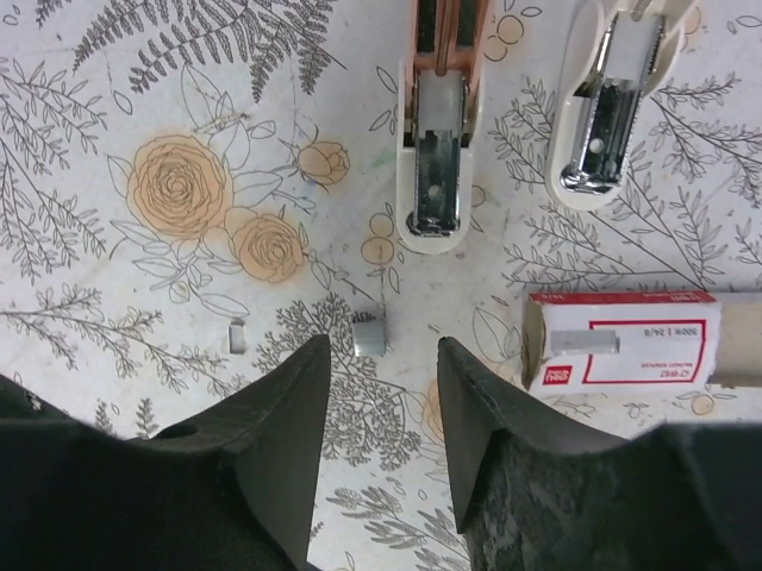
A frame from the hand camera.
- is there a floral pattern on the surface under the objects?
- yes, there is
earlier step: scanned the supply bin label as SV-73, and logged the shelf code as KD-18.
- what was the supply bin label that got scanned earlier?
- the supply bin label was SV-73.
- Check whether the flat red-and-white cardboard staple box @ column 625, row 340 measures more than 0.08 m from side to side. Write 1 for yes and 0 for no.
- 0
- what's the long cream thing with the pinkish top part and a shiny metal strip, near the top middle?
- it's a stapler that's been opened up.
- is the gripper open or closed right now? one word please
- open
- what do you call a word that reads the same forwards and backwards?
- a word like that is called a palindrome.
